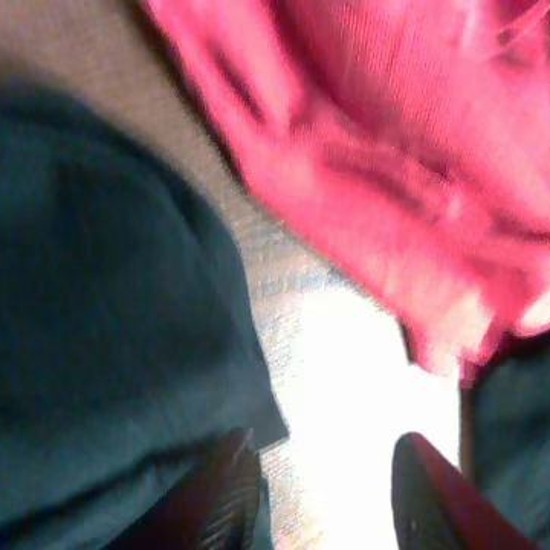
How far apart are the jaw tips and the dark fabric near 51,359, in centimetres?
8.3 cm

